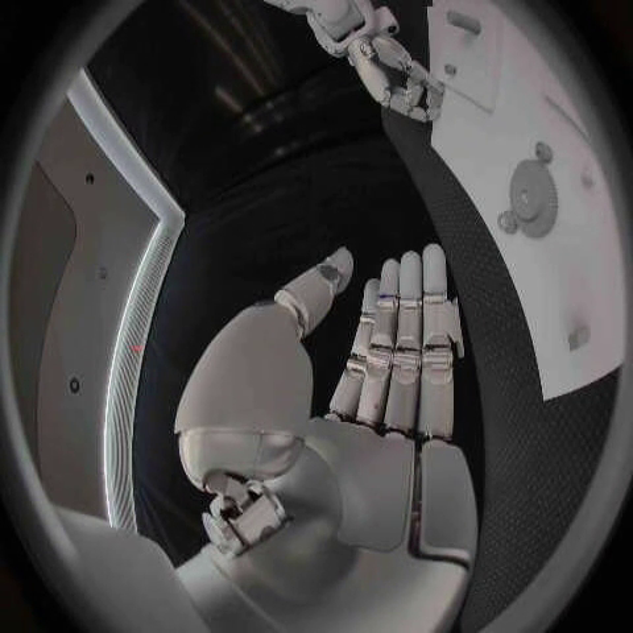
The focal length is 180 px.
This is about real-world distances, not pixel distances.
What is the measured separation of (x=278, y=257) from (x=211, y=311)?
452mm

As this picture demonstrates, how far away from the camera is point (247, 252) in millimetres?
949

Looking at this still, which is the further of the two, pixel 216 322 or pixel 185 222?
pixel 185 222

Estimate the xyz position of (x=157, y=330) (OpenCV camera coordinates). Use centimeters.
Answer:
(-121.2, 7.6, 102.6)

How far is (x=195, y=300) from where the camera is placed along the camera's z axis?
0.97m

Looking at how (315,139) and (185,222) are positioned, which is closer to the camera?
(315,139)

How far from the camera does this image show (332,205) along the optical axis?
855mm

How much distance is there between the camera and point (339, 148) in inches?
39.54

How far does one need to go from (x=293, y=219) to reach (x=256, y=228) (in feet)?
0.81

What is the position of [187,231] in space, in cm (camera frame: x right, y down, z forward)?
(-118.1, -62.4, 129.7)

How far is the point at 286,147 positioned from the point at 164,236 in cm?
120.5

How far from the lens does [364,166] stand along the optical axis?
0.88 meters

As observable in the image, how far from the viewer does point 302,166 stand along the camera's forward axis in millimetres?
1040

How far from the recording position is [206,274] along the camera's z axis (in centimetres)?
100.8

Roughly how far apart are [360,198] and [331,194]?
16.4cm

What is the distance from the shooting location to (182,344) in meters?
0.89
